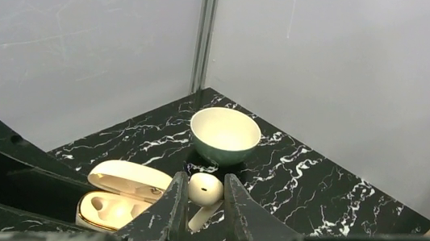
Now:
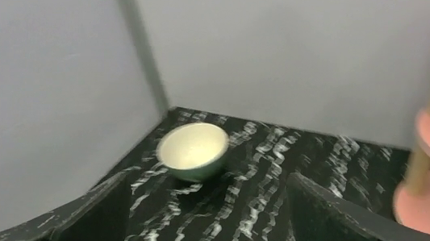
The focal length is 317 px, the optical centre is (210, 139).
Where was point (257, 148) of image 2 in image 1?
[281, 158]
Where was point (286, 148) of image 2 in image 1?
[306, 166]
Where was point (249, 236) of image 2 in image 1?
hidden
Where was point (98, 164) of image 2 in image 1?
[119, 109]
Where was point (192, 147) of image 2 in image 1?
[220, 130]
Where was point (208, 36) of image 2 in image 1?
[278, 33]
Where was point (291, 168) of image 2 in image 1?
[307, 186]
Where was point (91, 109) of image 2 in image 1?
[138, 53]
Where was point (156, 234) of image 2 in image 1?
hidden
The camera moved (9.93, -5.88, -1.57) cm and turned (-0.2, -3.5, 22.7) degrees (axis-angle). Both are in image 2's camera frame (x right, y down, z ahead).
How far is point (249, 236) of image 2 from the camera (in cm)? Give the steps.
Match in image 1: hidden, so can't triangulate
Depth by eye ≈ 57.9 cm
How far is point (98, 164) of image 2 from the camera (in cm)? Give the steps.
Match in image 1: (119, 109)
Lens distortion: small
Corrected for the turn = (119, 109) rotated by (0.2, 3.5, -22.7) degrees = (135, 142)
Shift in x = 135 − 98 = 37 px
Pixels from centre = 135 − 210 = -75 px
Depth = (focal length × move right − pixels from centre × move ahead) / shift = (317 × 9.93 − (-75) × (-1.57)) / 37 = (3147.81 − 117.75) / 37 = 3030.06 / 37 = 81.9 cm
